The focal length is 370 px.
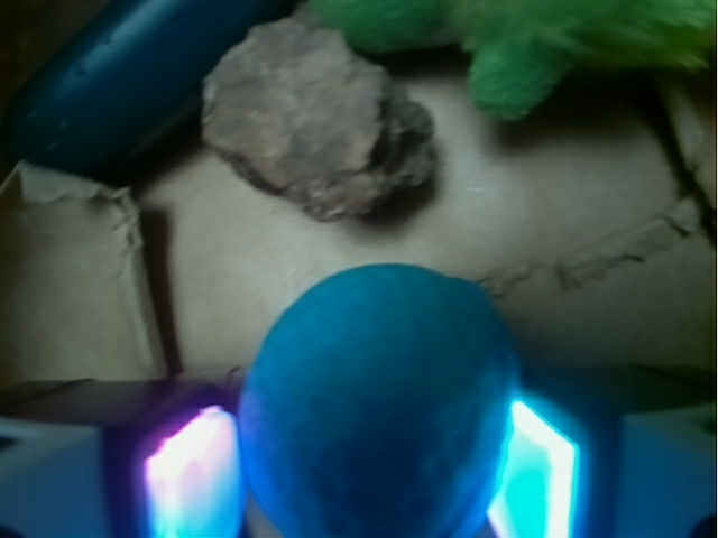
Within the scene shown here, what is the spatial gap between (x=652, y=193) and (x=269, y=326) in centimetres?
7.5

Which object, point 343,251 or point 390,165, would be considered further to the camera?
point 343,251

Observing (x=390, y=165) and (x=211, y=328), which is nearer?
(x=390, y=165)

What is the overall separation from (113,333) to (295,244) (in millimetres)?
46

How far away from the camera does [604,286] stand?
0.204ft

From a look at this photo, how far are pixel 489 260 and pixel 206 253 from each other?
57 mm

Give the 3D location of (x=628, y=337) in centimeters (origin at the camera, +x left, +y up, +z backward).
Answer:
(-5.0, -1.1, -6.1)

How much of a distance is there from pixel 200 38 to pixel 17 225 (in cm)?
6.3

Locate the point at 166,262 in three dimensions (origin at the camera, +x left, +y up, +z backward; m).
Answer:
(0.038, 0.003, -0.080)

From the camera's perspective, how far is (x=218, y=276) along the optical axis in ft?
0.256

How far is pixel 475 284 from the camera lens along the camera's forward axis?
67 millimetres

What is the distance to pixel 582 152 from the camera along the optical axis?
0.206 ft

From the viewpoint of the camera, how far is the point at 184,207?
0.079 metres

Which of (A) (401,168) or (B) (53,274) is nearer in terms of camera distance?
(A) (401,168)

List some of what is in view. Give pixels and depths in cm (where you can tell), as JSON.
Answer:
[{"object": "brown rock", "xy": [313, 112], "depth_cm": 4.7}, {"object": "blue ball", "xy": [375, 410]}]

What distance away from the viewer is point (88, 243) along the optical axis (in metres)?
0.079

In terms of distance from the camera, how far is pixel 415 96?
0.069 meters

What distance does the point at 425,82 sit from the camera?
0.068 metres
